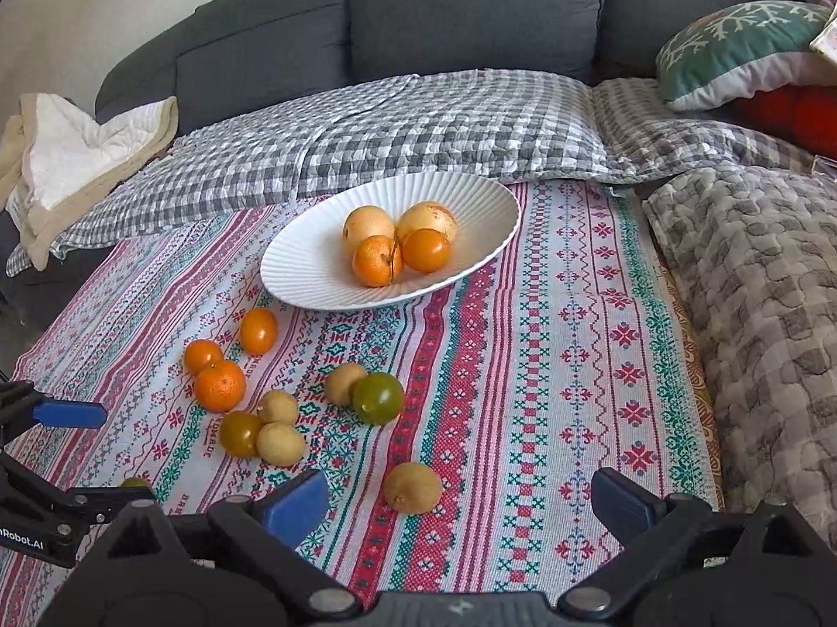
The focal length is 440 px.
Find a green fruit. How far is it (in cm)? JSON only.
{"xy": [376, 395], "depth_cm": 23.3}
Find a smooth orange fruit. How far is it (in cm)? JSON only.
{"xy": [220, 383], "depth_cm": 25.8}
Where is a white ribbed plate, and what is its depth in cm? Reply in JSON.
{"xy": [305, 266], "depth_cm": 33.6}
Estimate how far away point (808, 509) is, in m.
0.134
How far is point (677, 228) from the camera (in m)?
0.313
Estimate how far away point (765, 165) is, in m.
0.333
